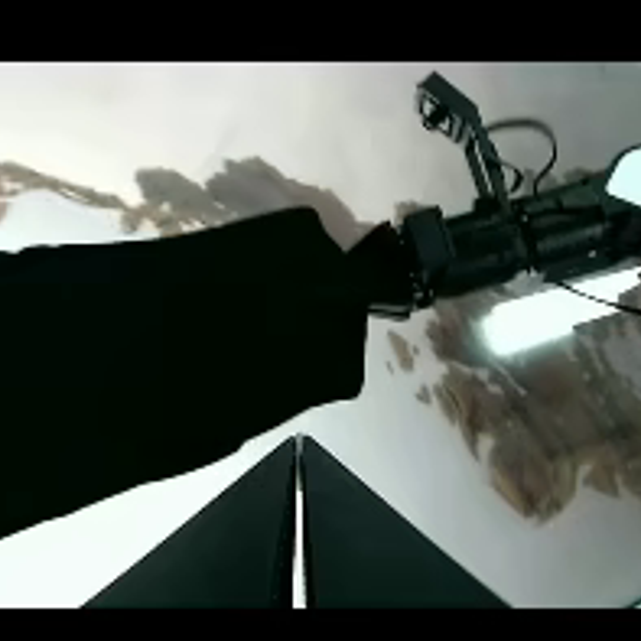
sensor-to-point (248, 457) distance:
52.8 cm
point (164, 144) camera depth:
58.9 cm
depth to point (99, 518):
46.9 cm
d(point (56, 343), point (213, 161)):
22.8 cm
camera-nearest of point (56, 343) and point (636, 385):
point (56, 343)
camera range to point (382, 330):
62.6 cm
